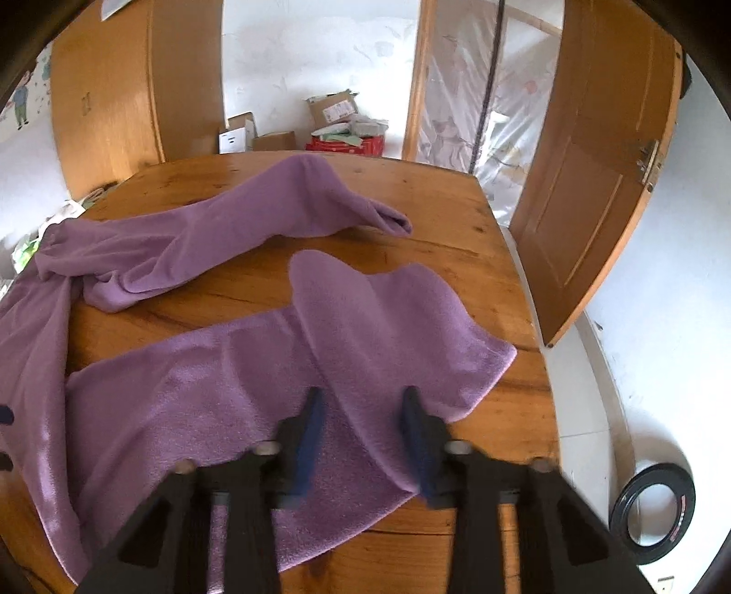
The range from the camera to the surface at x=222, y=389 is 0.14 metres.
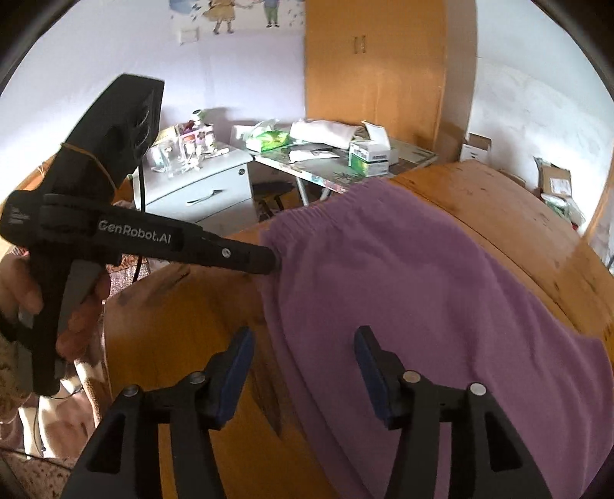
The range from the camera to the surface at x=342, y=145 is 0.73 metres.
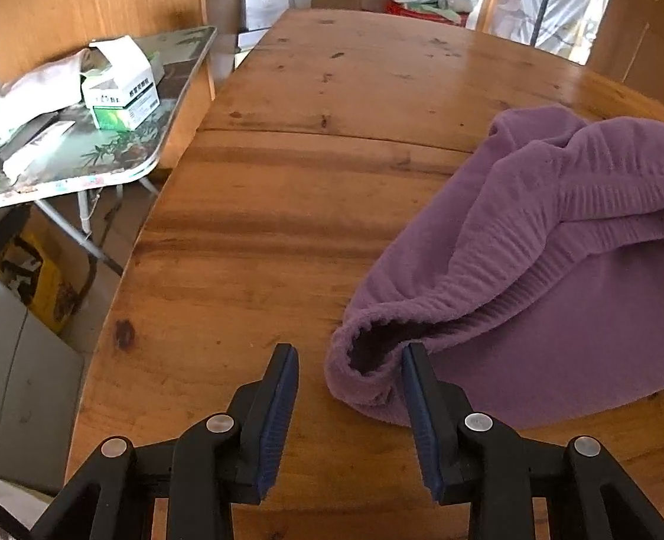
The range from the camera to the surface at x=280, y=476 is 0.13 metres.
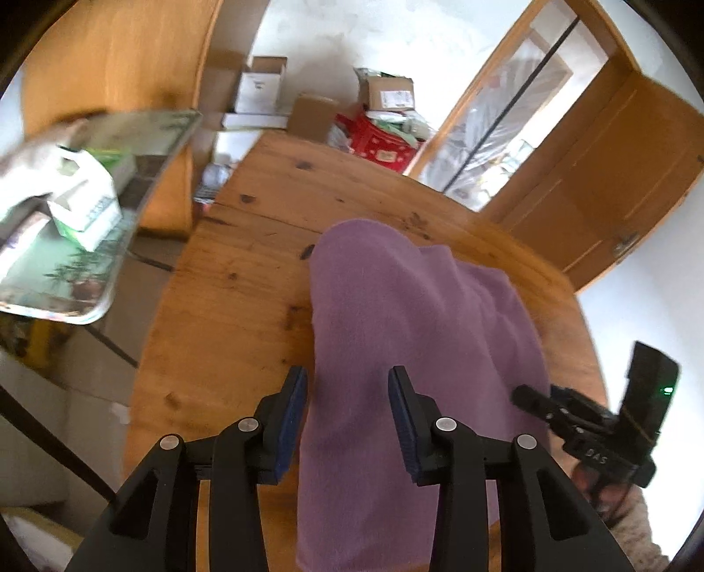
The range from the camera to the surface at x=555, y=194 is 1.20 metres.
